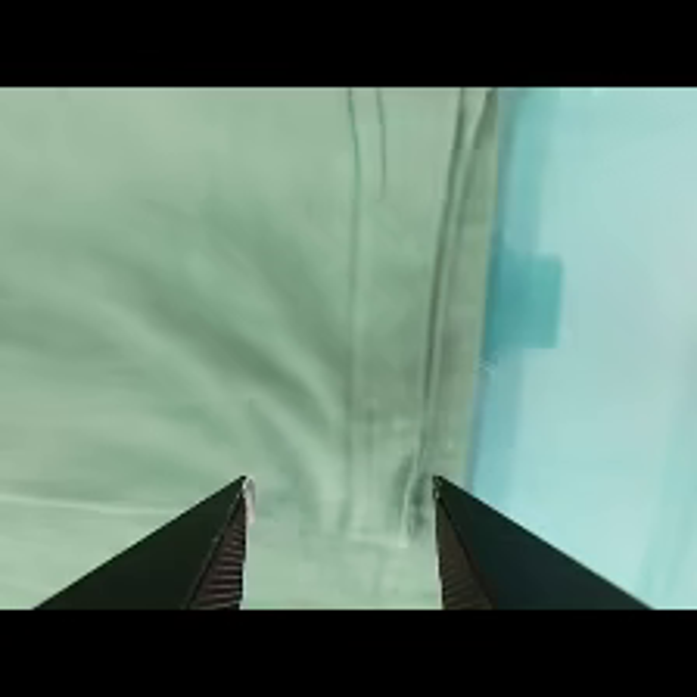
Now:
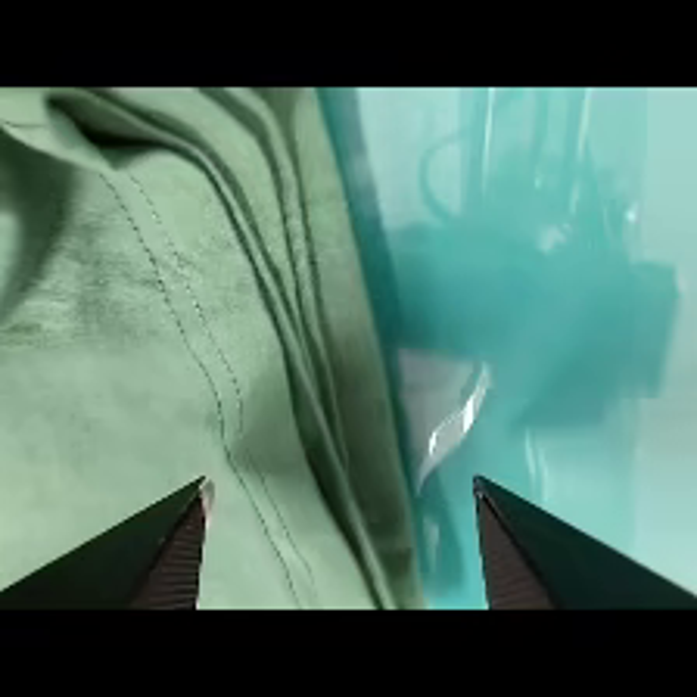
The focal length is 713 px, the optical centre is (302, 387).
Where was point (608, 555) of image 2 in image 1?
on the gripper
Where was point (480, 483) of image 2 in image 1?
on the gripper
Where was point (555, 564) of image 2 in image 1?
on the gripper
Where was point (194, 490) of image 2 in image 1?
on the gripper
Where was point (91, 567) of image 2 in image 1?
on the gripper
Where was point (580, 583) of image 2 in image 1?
on the gripper
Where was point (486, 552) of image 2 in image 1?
on the gripper
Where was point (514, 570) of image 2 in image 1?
on the gripper
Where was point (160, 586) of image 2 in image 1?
on the gripper
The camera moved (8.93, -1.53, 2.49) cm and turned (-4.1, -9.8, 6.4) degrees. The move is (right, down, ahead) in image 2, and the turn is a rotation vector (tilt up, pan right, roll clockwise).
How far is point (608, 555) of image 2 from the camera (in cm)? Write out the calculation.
Same point in image 1: it moves with the camera, so can't triangulate
Estimated depth ~ 12.0 cm
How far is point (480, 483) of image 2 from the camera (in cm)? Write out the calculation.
Same point in image 1: it moves with the camera, so can't triangulate
Estimated depth ~ 16.1 cm
